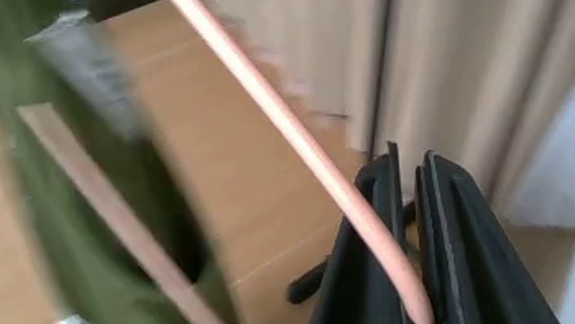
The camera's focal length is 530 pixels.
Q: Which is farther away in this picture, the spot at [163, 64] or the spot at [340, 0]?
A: When the spot at [163, 64] and the spot at [340, 0] are compared by camera distance, the farther is the spot at [163, 64].
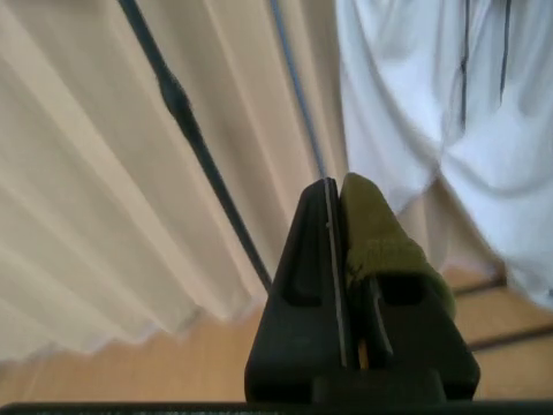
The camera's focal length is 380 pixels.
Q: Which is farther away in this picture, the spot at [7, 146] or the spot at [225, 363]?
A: When the spot at [7, 146] and the spot at [225, 363] are compared by camera distance, the farther is the spot at [225, 363].
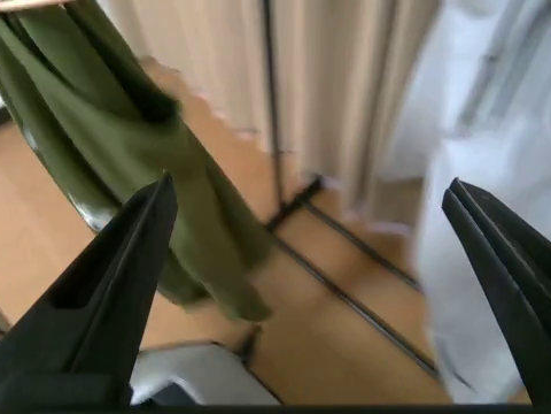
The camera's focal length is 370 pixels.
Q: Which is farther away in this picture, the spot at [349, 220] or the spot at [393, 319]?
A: When the spot at [349, 220] and the spot at [393, 319] are compared by camera distance, the farther is the spot at [349, 220].
